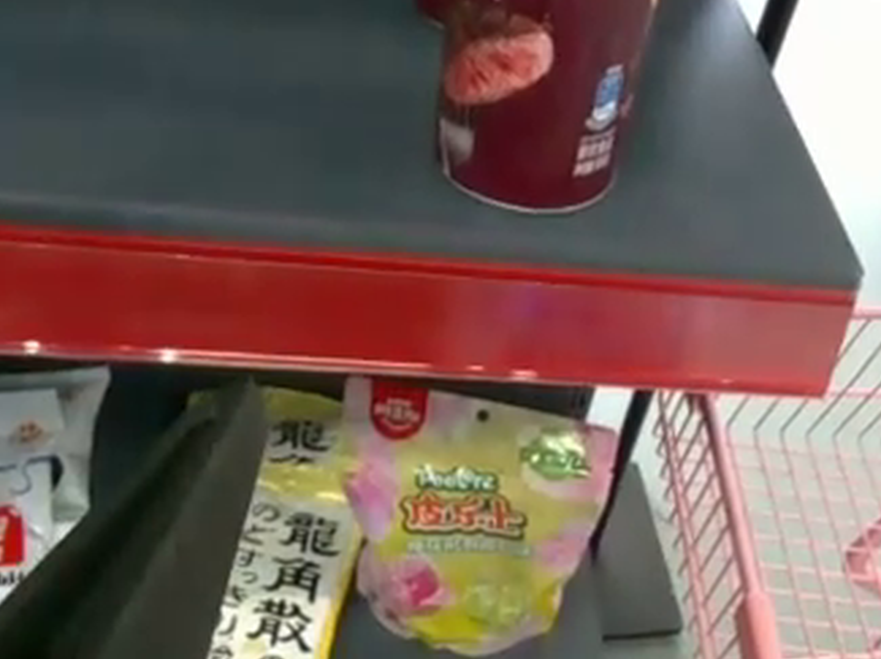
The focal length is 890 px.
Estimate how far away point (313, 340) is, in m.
0.289
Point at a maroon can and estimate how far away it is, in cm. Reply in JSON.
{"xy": [546, 9], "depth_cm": 25.1}
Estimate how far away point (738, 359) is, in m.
0.318
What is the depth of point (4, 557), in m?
0.603
